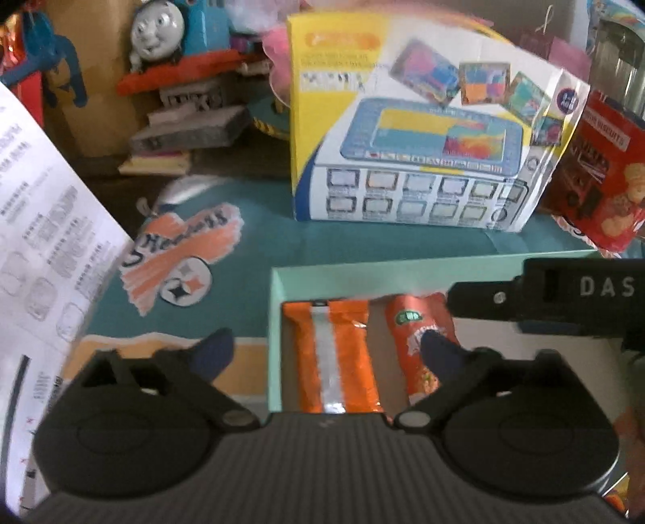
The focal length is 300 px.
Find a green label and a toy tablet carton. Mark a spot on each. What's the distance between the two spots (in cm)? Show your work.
Green label: pixel (406, 315), depth ≈ 24.6 cm
Toy tablet carton: pixel (419, 121), depth ≈ 24.9 cm
Gap across the image ≈ 17.7 cm
Depth gap = 24.9 - 24.6 = 0.3 cm
Straight-line distance = √(gap across the image² + depth gap²) = √(17.7² + 0.3²) = 17.7 cm
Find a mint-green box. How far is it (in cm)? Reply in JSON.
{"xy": [415, 277], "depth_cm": 24.9}
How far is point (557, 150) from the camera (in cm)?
24.9
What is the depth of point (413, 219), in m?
0.349
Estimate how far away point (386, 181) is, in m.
0.307
